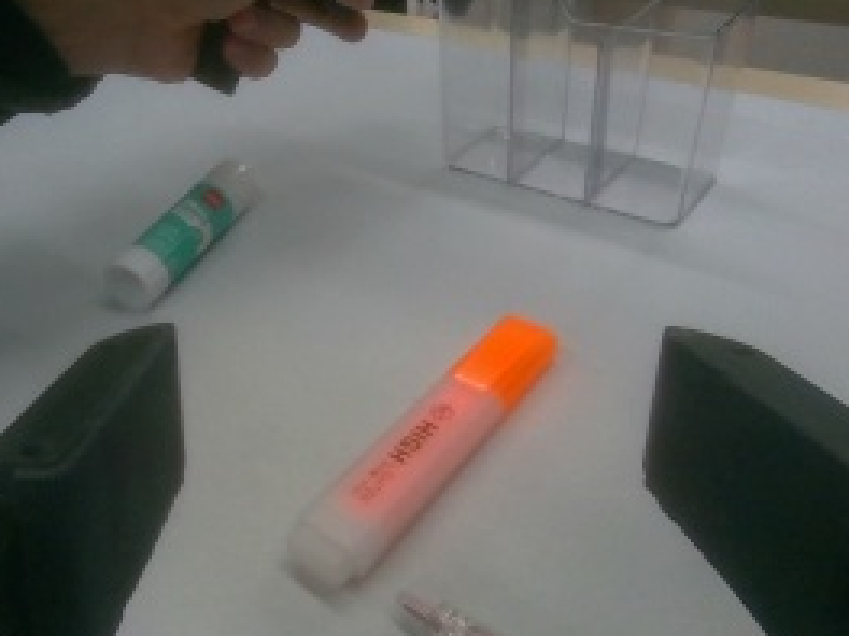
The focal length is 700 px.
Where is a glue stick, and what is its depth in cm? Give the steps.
Position in the image: (201, 214)
Endpoints: (164, 217), (203, 256)
Span in the image = √((203 − 164)² + (256 − 217)²) = 55 px
Physical span ≈ 2.5 cm
Depth = focal length × physical span / span in the image = 700 × 2.5 / 55 = 31.8 cm
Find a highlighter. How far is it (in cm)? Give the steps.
Position in the image: (359, 518)
Endpoints: (396, 424), (451, 479)
Span in the image = √((451 − 396)² + (479 − 424)²) = 78 px
Physical span ≈ 2.4 cm
Depth = focal length × physical span / span in the image = 700 × 2.4 / 78 = 21.5 cm
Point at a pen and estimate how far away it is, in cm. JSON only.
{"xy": [453, 634], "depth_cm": 18.1}
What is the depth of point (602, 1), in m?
0.333
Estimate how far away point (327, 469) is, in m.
0.233
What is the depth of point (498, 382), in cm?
23.7
